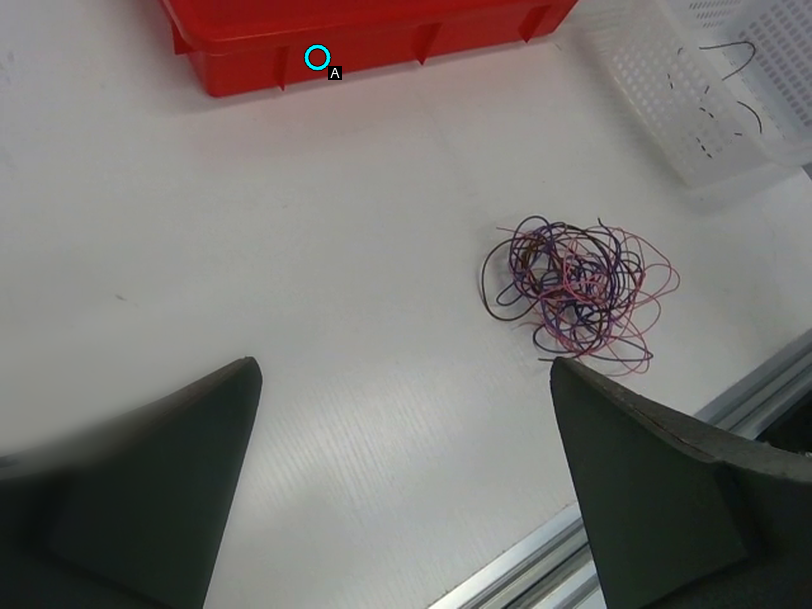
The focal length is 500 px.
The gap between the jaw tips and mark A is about 35.7 cm.
